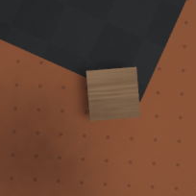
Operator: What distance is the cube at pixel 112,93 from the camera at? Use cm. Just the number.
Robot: 35.9
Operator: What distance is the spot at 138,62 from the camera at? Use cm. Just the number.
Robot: 41.4
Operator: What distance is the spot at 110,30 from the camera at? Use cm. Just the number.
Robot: 41.2
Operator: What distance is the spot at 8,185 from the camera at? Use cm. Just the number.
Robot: 41.1
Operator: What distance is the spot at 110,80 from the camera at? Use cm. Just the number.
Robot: 35.9
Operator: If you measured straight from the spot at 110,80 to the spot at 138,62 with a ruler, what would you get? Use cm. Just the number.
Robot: 7.0
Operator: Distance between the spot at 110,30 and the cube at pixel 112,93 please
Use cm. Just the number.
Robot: 9.5
